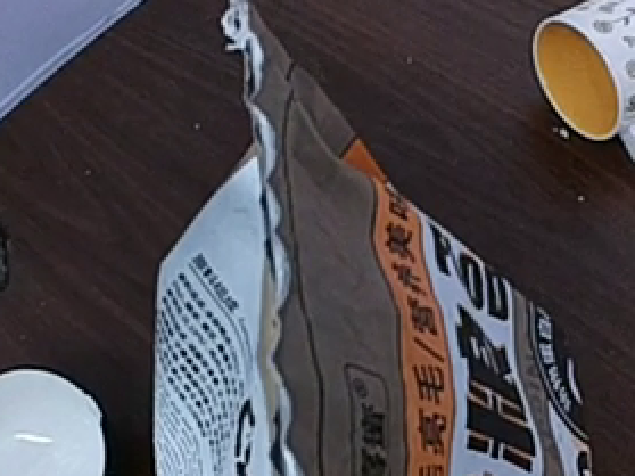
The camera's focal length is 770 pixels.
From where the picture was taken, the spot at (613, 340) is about 0.433 metres away.
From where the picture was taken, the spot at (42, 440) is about 0.411 metres away.
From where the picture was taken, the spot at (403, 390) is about 0.173 metres away.
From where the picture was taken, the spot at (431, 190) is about 0.504 metres away.
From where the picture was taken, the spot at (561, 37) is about 0.490 metres away.
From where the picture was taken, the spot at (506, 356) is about 0.235 metres away.
